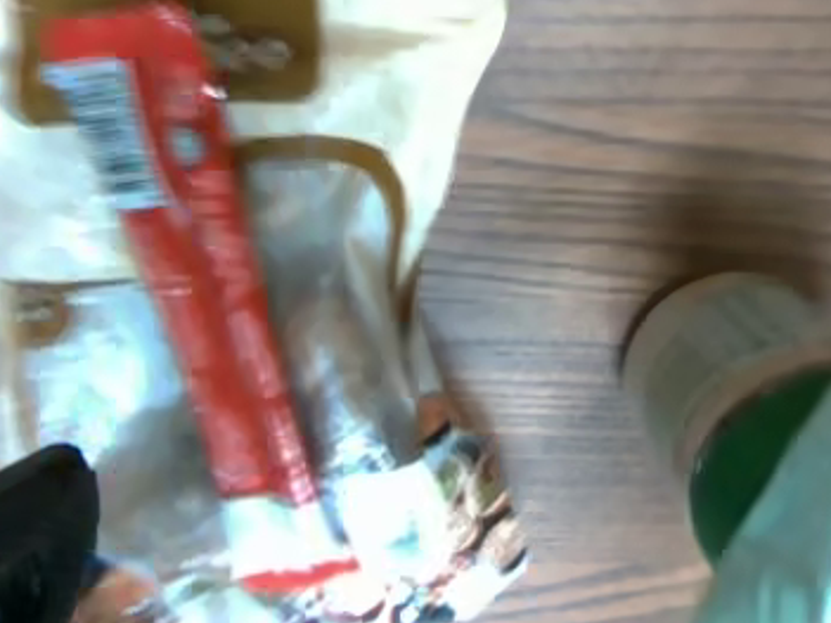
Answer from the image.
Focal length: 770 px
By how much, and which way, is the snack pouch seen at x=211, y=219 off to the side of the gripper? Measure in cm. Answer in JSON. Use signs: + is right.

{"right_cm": -6.8}

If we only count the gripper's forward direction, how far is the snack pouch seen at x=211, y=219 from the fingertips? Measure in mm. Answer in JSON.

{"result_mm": 95}

